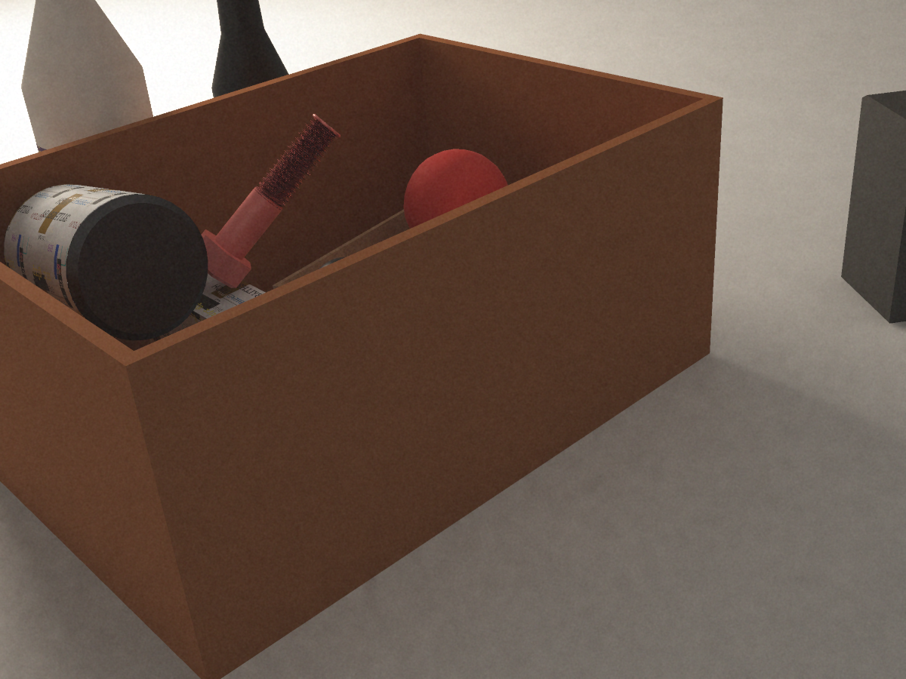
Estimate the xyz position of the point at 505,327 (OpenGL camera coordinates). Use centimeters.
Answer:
(2.7, 0.6, -55.8)

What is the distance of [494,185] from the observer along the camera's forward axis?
67.9 cm

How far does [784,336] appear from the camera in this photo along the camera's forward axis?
72.3cm

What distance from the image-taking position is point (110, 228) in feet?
1.76

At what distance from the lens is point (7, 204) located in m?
0.62

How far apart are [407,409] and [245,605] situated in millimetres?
117

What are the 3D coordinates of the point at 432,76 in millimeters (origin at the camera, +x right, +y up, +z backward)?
(-14, 190, -792)

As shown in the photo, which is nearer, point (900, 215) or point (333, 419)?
point (333, 419)

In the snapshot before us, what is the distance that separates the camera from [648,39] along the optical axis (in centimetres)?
135.2

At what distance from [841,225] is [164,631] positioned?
0.60m

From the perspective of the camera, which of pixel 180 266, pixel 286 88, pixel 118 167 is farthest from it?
pixel 286 88

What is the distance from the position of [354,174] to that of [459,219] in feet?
0.96

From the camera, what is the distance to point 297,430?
482 mm

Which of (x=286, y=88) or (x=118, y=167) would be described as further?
(x=286, y=88)

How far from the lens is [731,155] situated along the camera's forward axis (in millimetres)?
1003

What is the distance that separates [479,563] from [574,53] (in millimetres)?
904

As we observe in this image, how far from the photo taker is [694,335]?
0.69 m
